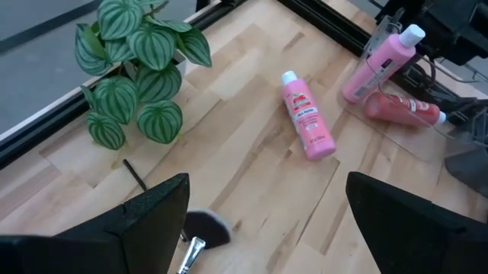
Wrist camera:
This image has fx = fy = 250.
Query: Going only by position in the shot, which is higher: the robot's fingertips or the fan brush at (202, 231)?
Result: the robot's fingertips
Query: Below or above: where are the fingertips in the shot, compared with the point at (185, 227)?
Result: above
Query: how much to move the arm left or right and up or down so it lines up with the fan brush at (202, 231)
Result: 2.6 in left, 6.5 in down
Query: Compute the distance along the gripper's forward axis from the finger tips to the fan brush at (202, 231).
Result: 6.3 in
